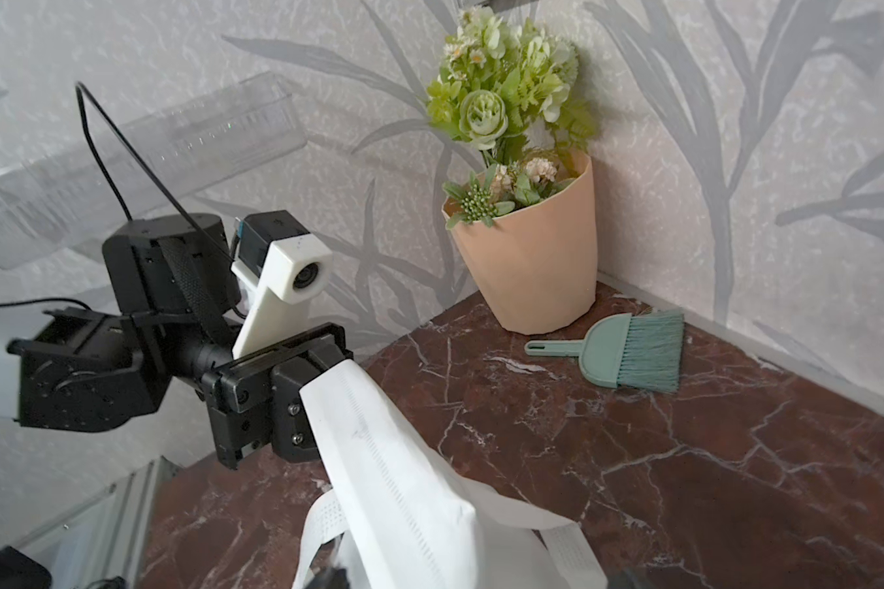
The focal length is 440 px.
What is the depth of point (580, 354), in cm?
55.6
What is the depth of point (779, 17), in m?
0.35
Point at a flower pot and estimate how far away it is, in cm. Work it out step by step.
Pixel: (532, 256)
Endpoints: (482, 293), (595, 222)
Apparent size = √((595 − 482)² + (293 − 222)²) = 133 px
True size ≈ 16.8 cm
Distance = focal length × true size ÷ apparent size = 440 × 16.8 ÷ 133 = 55.6 cm
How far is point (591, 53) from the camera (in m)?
0.53
